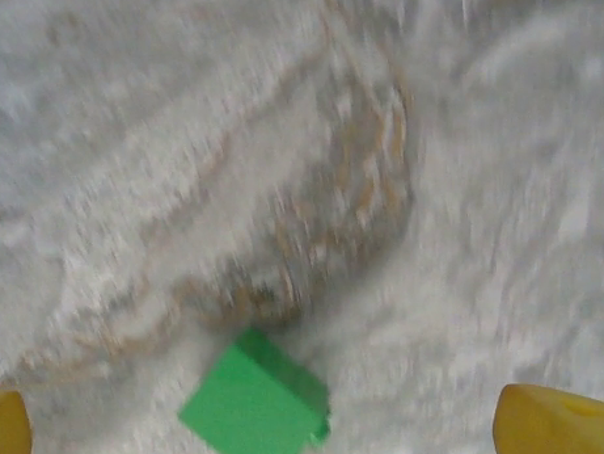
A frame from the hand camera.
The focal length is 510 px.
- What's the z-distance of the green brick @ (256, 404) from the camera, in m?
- Depth: 0.165 meters.
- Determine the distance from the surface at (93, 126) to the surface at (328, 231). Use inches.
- Somewhere around 4.1 inches.
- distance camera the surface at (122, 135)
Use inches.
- It's 7.9 inches away.
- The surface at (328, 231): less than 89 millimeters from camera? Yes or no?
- no
